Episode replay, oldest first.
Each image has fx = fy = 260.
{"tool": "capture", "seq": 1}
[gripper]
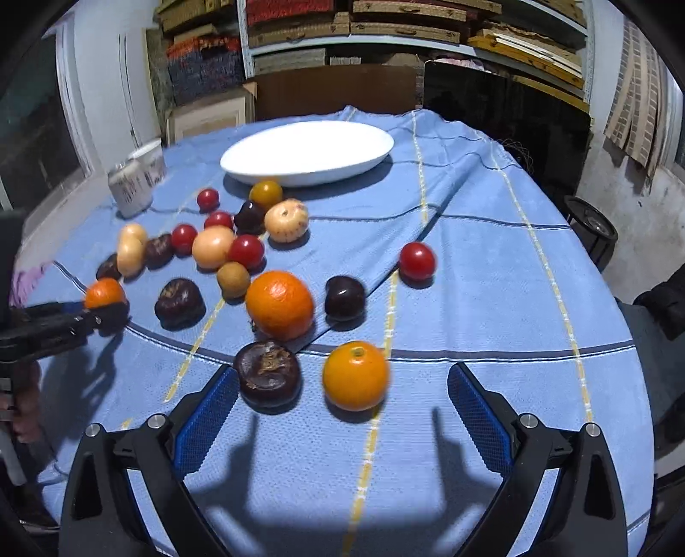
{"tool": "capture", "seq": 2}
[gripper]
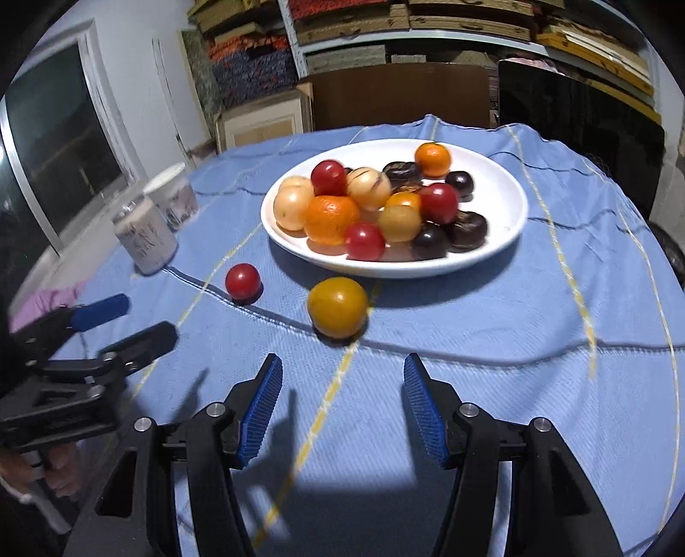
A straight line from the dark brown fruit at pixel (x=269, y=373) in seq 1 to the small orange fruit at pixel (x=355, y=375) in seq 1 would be 5 centimeters long.
